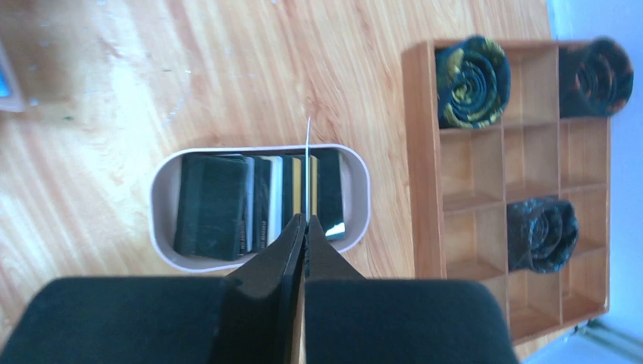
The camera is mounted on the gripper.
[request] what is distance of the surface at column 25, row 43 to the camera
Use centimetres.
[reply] Roughly 25.2 centimetres.
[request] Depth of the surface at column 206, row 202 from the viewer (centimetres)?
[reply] 27.5 centimetres or so.
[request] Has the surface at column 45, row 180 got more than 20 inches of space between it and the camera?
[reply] No.
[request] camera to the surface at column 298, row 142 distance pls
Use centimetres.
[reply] Around 32.8 centimetres.
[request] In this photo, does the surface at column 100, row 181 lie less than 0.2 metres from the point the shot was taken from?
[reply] No.
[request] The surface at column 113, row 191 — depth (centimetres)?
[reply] 27.9 centimetres or so.
